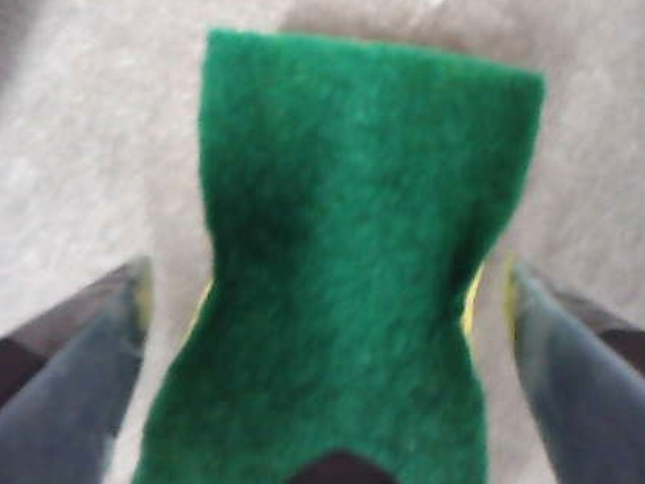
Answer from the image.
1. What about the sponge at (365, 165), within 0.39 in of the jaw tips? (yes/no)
no
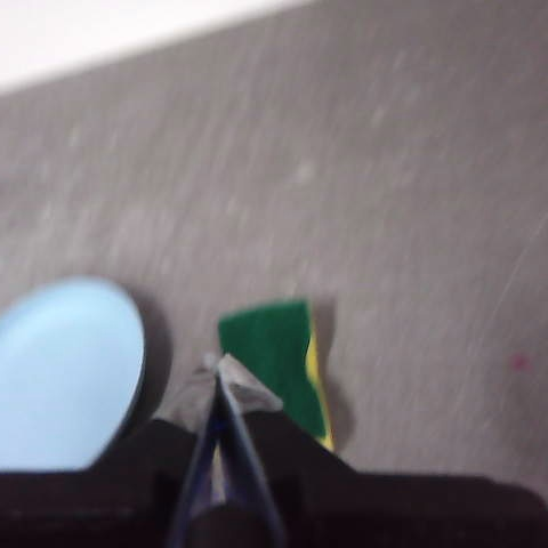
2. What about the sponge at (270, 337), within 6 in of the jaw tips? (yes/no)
no
